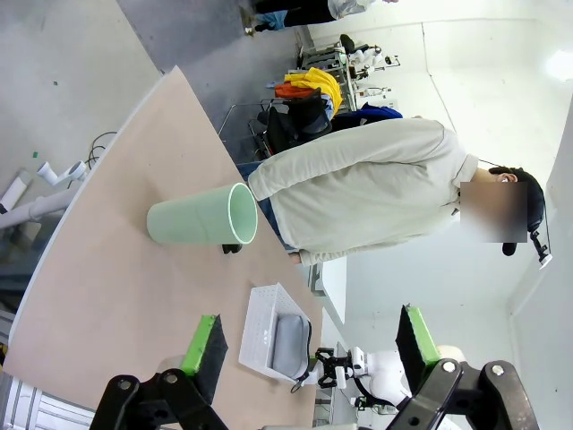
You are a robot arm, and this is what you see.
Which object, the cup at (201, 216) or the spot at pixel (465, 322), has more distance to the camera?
spot at pixel (465, 322)

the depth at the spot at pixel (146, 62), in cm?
159.8

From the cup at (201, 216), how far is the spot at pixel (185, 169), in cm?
19.8

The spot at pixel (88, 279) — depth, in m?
0.358

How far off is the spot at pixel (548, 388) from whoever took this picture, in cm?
185.4

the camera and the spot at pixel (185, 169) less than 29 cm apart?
no

